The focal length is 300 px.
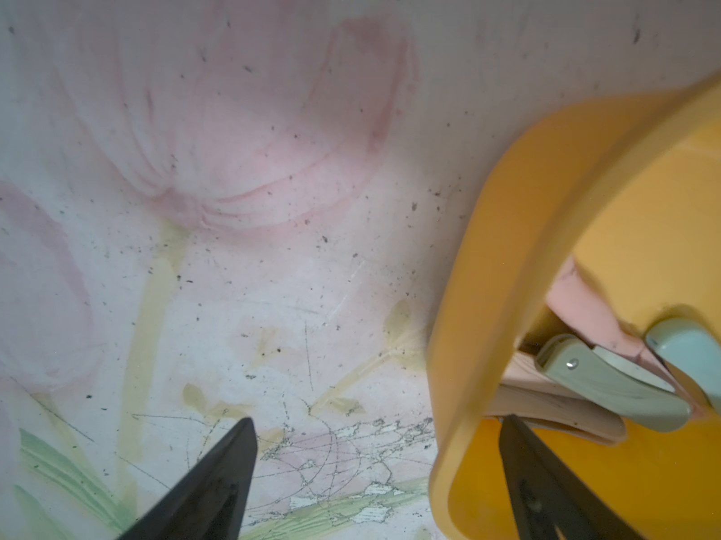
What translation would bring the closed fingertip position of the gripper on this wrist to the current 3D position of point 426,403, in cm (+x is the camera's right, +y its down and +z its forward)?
(3.1, 2.2, 7.5)

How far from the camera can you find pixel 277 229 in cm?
12.3

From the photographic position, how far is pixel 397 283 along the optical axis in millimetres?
135

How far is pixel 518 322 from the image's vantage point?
61 millimetres

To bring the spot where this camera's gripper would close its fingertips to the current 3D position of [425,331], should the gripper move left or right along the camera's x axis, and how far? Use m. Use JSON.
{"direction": "right", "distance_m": 0.025}

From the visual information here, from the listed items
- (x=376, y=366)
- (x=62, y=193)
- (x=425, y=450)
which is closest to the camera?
(x=62, y=193)

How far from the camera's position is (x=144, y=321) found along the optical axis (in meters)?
0.143

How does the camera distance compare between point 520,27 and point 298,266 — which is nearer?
point 520,27

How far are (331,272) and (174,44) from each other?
0.087m

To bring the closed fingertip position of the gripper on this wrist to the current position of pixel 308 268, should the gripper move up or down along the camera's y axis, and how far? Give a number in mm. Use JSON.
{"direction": "up", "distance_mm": 50}

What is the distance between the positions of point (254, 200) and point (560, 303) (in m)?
0.131

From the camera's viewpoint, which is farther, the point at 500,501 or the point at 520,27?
the point at 500,501

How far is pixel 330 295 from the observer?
13.8cm

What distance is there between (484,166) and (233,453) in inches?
4.68

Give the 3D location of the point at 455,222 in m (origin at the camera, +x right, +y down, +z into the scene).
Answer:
(0.039, -0.018, 0.122)

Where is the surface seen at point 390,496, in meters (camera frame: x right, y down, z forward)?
(0.021, 0.149, 0.214)

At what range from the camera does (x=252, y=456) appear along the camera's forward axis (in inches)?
3.80

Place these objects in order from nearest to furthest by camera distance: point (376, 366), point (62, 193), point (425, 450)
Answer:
point (62, 193)
point (376, 366)
point (425, 450)

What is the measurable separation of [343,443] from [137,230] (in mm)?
149

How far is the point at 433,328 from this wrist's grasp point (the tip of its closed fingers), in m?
0.052

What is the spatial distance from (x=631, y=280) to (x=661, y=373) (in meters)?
0.059

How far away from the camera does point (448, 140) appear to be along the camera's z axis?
107 millimetres

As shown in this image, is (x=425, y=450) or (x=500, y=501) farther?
(x=425, y=450)

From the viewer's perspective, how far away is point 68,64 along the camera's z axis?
0.098 m

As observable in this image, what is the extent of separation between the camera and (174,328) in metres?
0.145

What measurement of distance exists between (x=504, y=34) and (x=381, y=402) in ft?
0.536

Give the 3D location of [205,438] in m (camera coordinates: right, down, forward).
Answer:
(-0.087, 0.090, 0.181)
